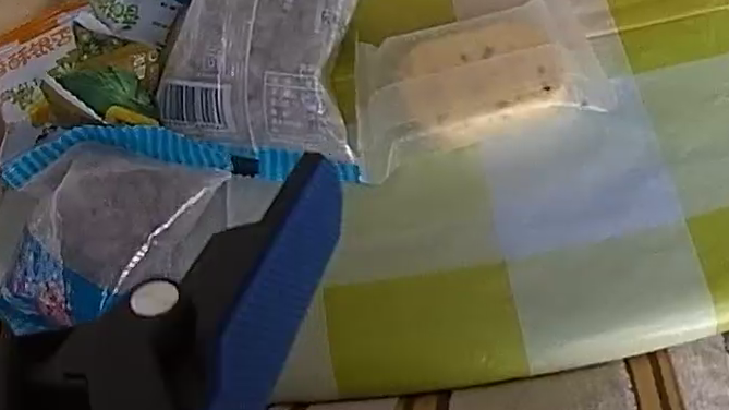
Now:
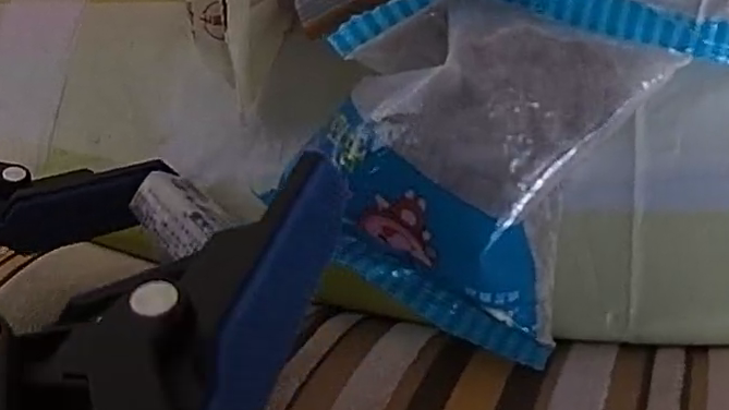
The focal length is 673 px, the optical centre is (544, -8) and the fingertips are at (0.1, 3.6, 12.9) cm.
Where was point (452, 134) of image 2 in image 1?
[81, 237]
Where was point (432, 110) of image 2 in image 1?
[65, 220]
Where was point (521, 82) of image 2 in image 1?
[119, 198]
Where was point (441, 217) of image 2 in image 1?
[78, 294]
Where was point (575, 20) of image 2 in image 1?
[155, 154]
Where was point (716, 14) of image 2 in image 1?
[264, 143]
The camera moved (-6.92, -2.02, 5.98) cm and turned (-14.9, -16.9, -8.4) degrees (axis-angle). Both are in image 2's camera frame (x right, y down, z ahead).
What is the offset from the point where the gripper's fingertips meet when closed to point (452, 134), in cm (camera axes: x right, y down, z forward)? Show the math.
In image 1: (81, 237)
Lens distortion: too large to triangulate
Depth: about 12.8 cm
Right of the camera = (x - centre x) * depth / focal length = (452 - 544) * 12.8 / 673 = -1.7 cm
Down from the camera = (y - centre y) * depth / focal length = (134 - (-8)) * 12.8 / 673 = 2.7 cm
From the fingertips = (right, down, depth) - fingertips = (-1.7, 2.7, 12.8) - (0.1, 3.6, 12.9) = (-1.8, -0.9, -0.1) cm
Between the fingers? yes
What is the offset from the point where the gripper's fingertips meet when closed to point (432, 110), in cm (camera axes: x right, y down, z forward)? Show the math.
In image 1: (65, 220)
Lens distortion: too large to triangulate
Depth: about 13.0 cm
Right of the camera = (x - centre x) * depth / focal length = (432 - 544) * 13.0 / 673 = -2.2 cm
Down from the camera = (y - centre y) * depth / focal length = (110 - (-8)) * 13.0 / 673 = 2.3 cm
From the fingertips = (right, down, depth) - fingertips = (-2.2, 2.3, 13.0) - (0.1, 3.6, 12.9) = (-2.3, -1.3, 0.1) cm
Between the fingers? maybe
